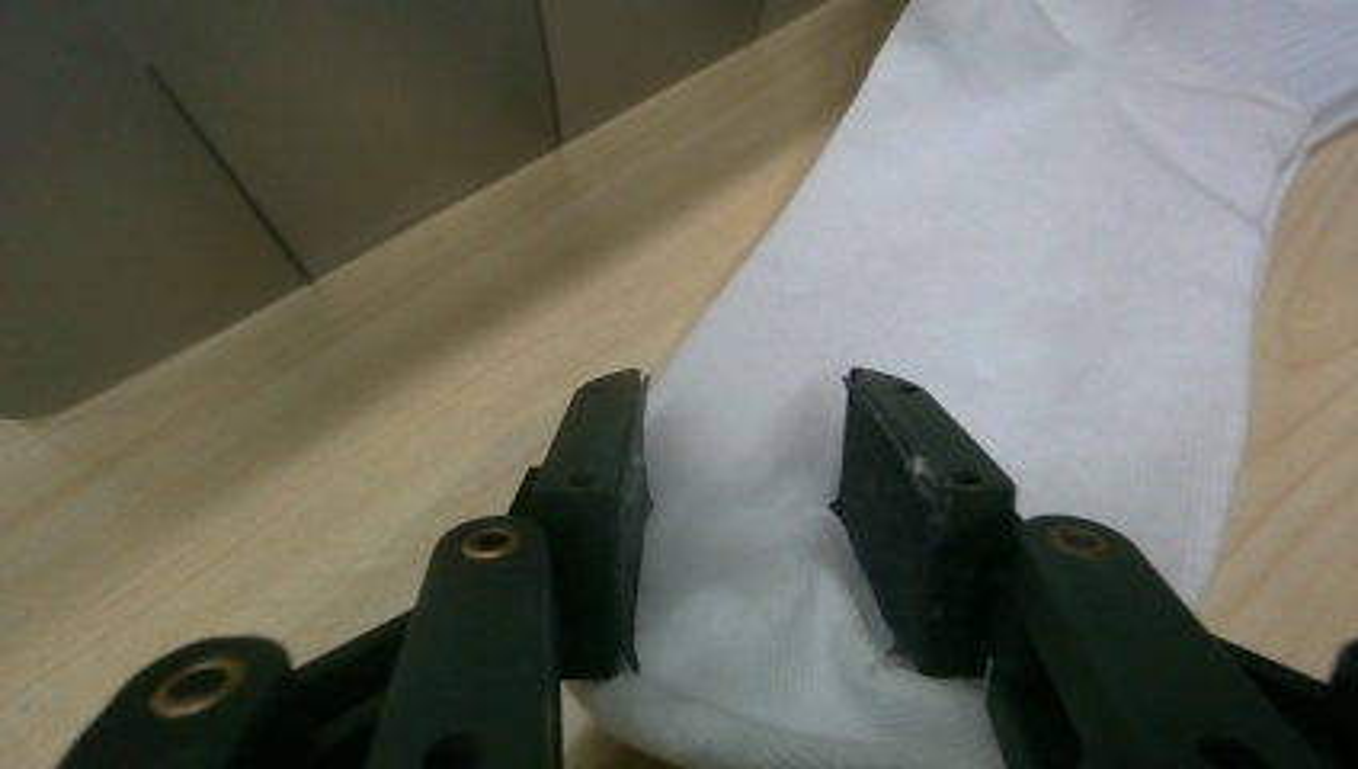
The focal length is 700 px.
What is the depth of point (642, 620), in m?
0.088
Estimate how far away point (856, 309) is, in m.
0.134
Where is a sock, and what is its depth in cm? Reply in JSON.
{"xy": [1010, 254], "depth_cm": 13.9}
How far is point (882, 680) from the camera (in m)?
0.081
